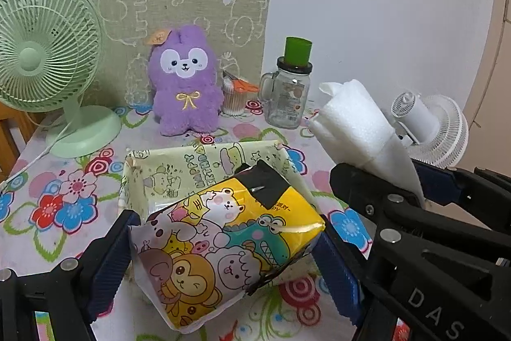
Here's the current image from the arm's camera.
**Question:** Swiping on a touchscreen showing this image from the green desk fan at <39, 36> straight over to the purple plush toy at <189, 99>, would the swipe go right or left?
(a) left (b) right
**Answer:** (b)

**Question:** If the image is turned a quarter turn counterclockwise, does the purple plush toy at <189, 99> end up higher or lower than the green desk fan at <39, 36>?
(a) higher (b) lower
**Answer:** (a)

**Question:** If a depth cutoff kept only the closer of the purple plush toy at <189, 99> and the green desk fan at <39, 36>, would the purple plush toy at <189, 99> be kept?
(a) no (b) yes
**Answer:** (a)

